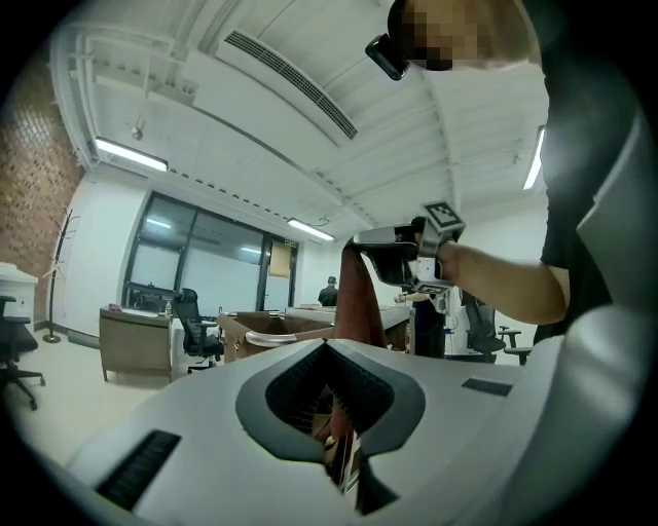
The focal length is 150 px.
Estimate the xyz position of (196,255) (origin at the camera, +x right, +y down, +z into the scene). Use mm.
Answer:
(-2481, -116, 2430)

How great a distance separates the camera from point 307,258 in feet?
13.53

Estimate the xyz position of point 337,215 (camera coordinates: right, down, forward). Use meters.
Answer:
(0.222, -1.049, 3.424)

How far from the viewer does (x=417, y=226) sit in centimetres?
23.4

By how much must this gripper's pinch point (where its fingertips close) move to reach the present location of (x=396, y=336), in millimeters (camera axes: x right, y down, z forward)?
(485, 489, 892)

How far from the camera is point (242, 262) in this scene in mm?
3144

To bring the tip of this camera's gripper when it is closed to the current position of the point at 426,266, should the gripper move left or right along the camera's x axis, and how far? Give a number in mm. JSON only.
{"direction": "right", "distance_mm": 139}

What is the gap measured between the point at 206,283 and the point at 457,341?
485.0cm

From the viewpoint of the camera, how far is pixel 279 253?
151.89 inches

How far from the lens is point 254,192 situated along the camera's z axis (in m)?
2.63

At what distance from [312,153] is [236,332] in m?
1.77

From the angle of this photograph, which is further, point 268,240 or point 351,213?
point 268,240

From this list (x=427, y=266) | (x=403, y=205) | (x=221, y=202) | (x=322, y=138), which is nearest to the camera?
(x=427, y=266)

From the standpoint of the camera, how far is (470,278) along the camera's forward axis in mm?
177

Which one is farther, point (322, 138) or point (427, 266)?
point (322, 138)

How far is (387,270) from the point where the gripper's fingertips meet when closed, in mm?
192

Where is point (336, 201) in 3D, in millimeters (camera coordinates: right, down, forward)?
(153, -1039, 2594)

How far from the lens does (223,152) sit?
166.5 centimetres

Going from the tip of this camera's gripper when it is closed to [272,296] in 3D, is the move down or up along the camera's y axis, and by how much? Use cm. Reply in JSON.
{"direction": "down", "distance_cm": 77.8}

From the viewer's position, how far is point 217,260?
8.971 ft

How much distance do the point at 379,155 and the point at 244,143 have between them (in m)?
1.81

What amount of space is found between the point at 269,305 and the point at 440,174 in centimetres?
420.0

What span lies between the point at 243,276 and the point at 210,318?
1094mm

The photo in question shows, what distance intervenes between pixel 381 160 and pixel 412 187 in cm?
84.1

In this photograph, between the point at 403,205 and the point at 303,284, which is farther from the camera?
the point at 303,284

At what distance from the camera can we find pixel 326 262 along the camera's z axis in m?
4.53

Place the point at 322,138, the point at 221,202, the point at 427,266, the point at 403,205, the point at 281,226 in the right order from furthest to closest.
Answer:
1. the point at 281,226
2. the point at 403,205
3. the point at 221,202
4. the point at 322,138
5. the point at 427,266
